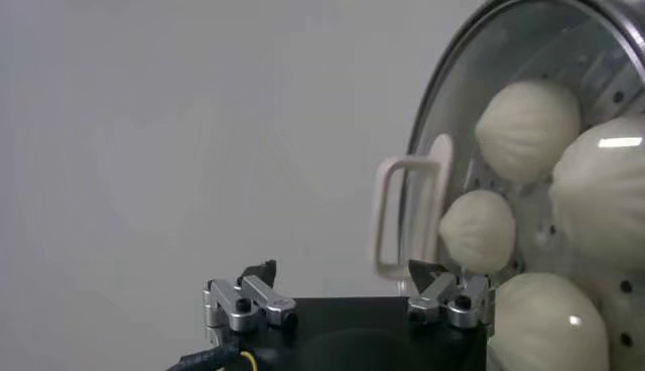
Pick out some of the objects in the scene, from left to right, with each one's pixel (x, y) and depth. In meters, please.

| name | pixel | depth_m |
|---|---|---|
| white steamed bun | [478, 230] | 0.285 |
| white steamed bun | [523, 131] | 0.228 |
| white steamed bun | [543, 322] | 0.199 |
| white steamed bun | [597, 194] | 0.155 |

